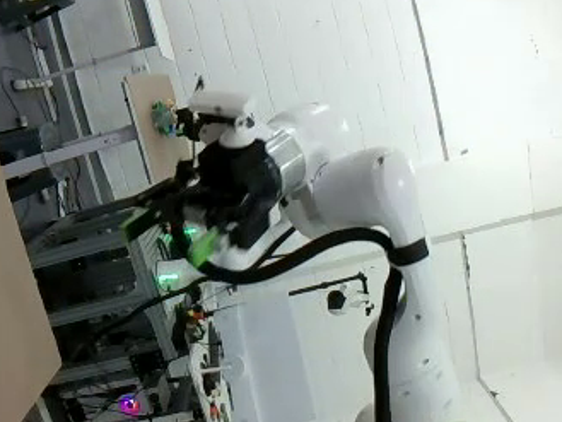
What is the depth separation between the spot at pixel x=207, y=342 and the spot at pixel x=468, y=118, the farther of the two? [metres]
1.75
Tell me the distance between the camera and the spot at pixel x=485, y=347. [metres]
4.92
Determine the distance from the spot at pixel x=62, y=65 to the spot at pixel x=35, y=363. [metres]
3.49
